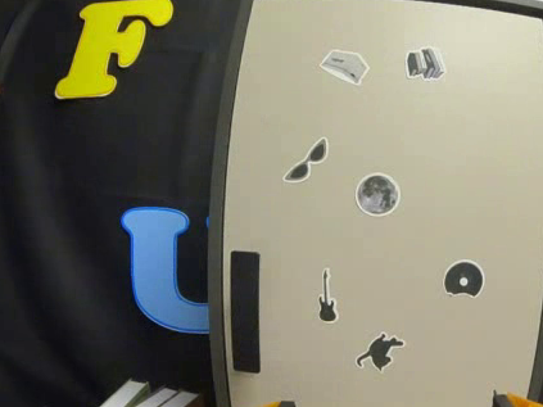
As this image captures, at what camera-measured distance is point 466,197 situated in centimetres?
40.5

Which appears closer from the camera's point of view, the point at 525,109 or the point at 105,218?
the point at 525,109

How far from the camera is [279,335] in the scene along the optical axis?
434mm

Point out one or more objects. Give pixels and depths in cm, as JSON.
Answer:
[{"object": "black handle strip", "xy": [244, 311], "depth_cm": 42.7}, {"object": "cabinet door", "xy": [390, 258], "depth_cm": 41.8}]

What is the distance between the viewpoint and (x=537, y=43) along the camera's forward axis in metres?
0.40

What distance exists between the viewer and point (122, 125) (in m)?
0.96

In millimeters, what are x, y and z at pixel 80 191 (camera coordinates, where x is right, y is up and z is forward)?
(-474, 36, 957)

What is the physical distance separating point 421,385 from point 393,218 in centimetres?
21.7

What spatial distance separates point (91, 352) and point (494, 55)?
3.488 feet

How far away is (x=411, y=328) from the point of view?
0.41 m

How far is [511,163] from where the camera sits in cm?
39.6

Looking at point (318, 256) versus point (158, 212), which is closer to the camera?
point (318, 256)

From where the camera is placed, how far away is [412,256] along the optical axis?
413 mm

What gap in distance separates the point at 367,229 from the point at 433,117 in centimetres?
15.5

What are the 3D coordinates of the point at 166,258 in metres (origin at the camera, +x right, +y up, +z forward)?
(-0.236, -0.132, 0.902)

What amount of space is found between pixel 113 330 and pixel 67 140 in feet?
1.74

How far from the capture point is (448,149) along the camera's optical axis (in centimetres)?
41.2
